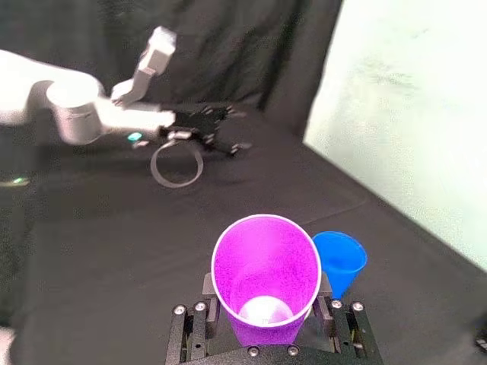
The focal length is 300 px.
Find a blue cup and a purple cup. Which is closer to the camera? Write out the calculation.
Blue cup: at (342, 255), depth ≈ 37.7 cm
Purple cup: at (266, 265), depth ≈ 18.9 cm
Comparison: 18.9 < 37.7
Answer: purple cup
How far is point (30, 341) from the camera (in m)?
0.299
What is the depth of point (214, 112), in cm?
51.9
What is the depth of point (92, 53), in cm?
75.0
